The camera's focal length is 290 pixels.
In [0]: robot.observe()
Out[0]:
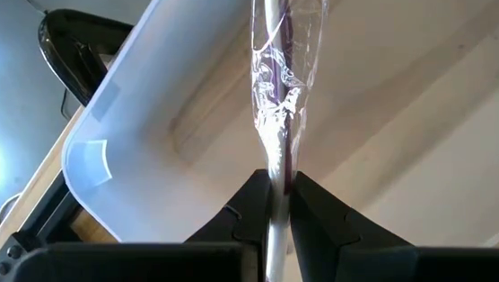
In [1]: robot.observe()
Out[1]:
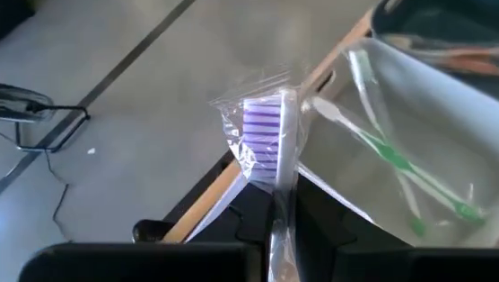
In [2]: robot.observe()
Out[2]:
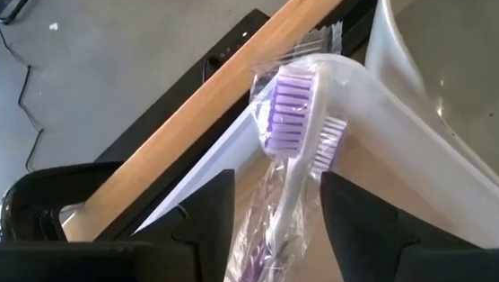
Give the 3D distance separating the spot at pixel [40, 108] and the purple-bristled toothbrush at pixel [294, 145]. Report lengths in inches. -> 54.2 inches.
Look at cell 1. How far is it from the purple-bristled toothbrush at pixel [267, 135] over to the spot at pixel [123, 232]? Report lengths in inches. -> 52.2 inches.
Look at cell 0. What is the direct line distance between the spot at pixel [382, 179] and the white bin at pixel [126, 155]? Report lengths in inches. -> 5.1 inches.
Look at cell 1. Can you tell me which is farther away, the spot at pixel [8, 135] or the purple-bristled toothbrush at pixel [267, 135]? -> The spot at pixel [8, 135].
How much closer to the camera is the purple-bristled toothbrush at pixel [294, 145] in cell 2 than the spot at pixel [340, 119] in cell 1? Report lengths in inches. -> 7.0 inches.
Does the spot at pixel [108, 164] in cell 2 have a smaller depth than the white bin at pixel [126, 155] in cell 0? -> No.
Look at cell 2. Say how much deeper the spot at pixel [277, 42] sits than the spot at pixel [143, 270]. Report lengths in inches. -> 4.7 inches.
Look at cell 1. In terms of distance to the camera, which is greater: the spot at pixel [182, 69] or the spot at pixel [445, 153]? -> The spot at pixel [182, 69].
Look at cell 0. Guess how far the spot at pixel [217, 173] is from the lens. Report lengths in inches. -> 6.4 inches.
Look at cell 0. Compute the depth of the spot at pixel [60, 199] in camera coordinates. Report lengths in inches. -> 7.4 inches.
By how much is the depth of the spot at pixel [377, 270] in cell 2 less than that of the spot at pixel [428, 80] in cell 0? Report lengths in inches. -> 2.6 inches.
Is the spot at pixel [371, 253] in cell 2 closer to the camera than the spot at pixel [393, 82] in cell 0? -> Yes.
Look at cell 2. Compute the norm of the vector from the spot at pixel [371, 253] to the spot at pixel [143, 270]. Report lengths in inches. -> 2.2 inches.
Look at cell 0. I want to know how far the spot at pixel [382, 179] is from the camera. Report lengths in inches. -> 5.7 inches.
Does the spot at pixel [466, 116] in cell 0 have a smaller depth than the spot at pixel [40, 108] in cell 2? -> Yes.
